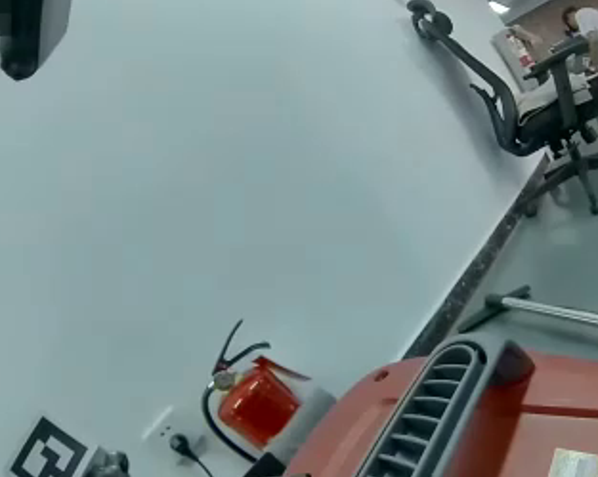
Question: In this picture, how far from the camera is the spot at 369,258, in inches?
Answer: 30.6 inches

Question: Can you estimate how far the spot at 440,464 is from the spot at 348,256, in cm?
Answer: 68.9 centimetres

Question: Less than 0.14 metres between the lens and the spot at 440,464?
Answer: yes

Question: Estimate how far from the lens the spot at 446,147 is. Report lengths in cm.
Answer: 107.9 centimetres

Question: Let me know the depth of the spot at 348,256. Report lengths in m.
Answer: 0.750 metres

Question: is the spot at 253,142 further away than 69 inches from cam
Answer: no

